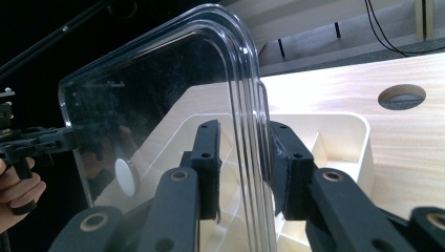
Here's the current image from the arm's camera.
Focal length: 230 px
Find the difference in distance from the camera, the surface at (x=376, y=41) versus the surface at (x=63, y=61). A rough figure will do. 220 mm.
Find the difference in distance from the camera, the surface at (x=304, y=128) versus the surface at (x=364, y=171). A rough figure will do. 70 mm.
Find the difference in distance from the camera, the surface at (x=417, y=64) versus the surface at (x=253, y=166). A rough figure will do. 226 mm.
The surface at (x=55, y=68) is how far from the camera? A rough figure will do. 1099 mm.
